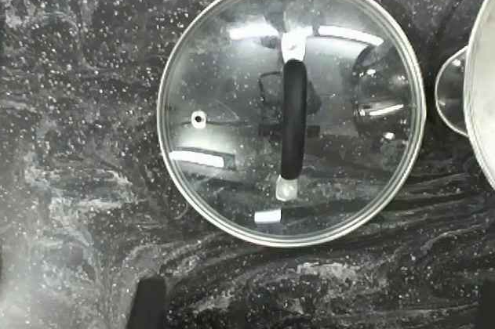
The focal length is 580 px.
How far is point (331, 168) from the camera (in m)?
0.380
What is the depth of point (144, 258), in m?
0.406
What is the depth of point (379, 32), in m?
0.358
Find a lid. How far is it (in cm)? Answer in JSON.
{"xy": [292, 110], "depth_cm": 31.1}
